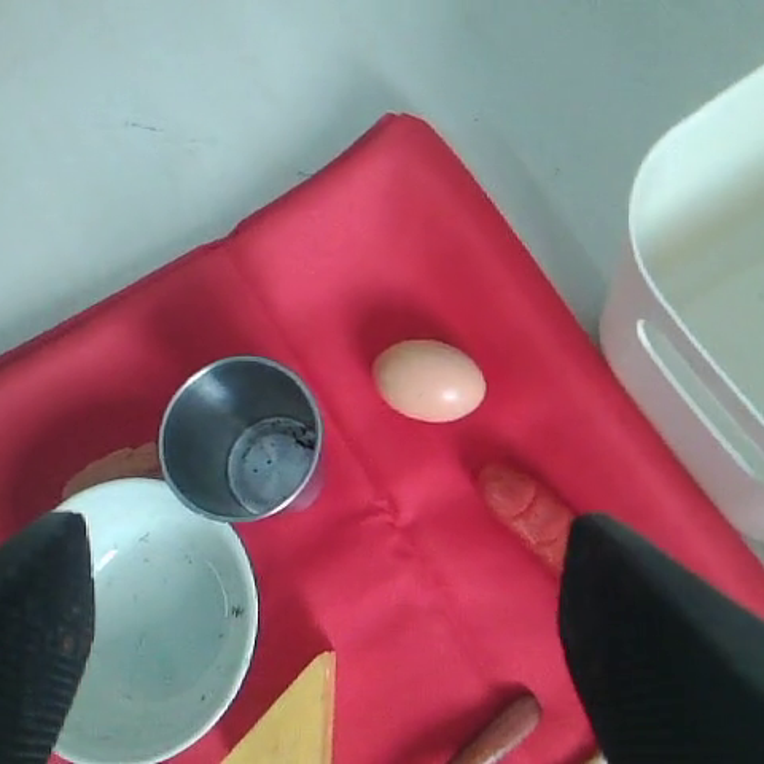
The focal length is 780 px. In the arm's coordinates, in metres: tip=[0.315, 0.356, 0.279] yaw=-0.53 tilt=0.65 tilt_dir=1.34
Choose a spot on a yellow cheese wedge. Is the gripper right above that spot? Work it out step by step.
Yellow cheese wedge: pixel (290, 732)
Where the gripper would land: (441, 566)
Error right in the image ~ -0.068 m
Error up in the image ~ -0.074 m
Image right, in the arm's axes = (cos(yaw), sin(yaw)) = (cos(-0.53), sin(-0.53)) = (0.863, -0.506)
Image up, in the arm's axes = (-sin(yaw), cos(yaw)) = (0.506, 0.863)
Move = error right * image right + error up * image up = -0.068 * (0.863, -0.506) + (-0.074) * (0.506, 0.863) = (-0.096, -0.029) m
Goal = tip + move = (0.315, 0.356) + (-0.096, -0.029) = (0.219, 0.327) m
Distance to move = sqrt((-0.096)**2 + (-0.029)**2) = 0.100 m
Lined up (within 0.02 m)? 0.100 >= 0.02, so no
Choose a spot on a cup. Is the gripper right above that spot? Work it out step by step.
Cup: pixel (241, 436)
Where the gripper would land: (441, 566)
Error right in the image ~ -0.111 m
Error up in the image ~ 0.068 m
Image right, in the arm's axes = (cos(yaw), sin(yaw)) = (cos(-0.53), sin(-0.53)) = (0.863, -0.506)
Image up, in the arm's axes = (-sin(yaw), cos(yaw)) = (0.506, 0.863)
Move = error right * image right + error up * image up = -0.111 * (0.863, -0.506) + 0.068 * (0.506, 0.863) = (-0.061, 0.115) m
Goal = tip + move = (0.315, 0.356) + (-0.061, 0.115) = (0.254, 0.471) m
Distance to move = sqrt((-0.061)**2 + 0.115**2) = 0.130 m
Lined up (within 0.02 m)? 0.130 >= 0.02, so no
